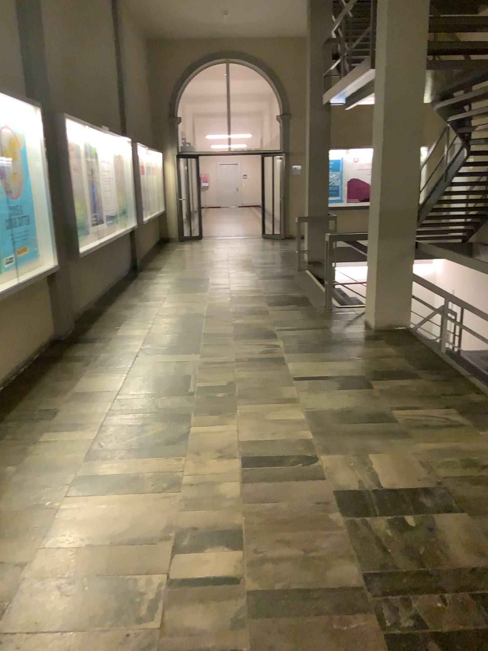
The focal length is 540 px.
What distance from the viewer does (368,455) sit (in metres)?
3.03

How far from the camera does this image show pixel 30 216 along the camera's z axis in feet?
14.7

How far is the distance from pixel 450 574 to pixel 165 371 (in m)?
2.79

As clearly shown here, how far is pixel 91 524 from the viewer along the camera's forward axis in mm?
2459

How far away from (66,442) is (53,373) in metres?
1.29

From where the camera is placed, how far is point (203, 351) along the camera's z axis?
16.0 feet

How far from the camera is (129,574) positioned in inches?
83.8

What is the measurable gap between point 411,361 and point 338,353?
0.63m

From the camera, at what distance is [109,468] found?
295cm

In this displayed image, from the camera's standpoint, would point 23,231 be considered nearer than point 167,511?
No

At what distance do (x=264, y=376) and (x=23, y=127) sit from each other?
2.77 meters

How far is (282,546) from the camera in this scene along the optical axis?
2.27 metres

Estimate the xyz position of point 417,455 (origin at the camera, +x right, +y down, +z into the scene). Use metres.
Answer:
(0.97, 0.77, 3.02)

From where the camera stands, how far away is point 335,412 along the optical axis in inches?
142

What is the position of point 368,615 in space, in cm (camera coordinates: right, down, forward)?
(44, 105, 190)

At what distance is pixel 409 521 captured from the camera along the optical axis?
2.43 metres

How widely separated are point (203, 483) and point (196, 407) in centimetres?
99

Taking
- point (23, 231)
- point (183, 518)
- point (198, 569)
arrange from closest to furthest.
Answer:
point (198, 569), point (183, 518), point (23, 231)

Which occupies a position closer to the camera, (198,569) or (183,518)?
(198,569)

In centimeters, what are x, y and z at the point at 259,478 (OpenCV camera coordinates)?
(9, 84, 283)

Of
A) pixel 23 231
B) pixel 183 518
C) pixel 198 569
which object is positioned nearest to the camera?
pixel 198 569

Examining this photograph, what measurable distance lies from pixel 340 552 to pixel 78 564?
1.07 meters
